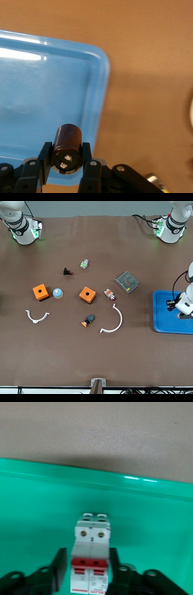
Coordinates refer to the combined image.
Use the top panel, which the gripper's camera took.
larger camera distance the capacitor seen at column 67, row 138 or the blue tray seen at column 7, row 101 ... the blue tray
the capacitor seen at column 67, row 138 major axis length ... 5 centimetres
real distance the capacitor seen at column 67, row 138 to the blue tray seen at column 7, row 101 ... 19 centimetres
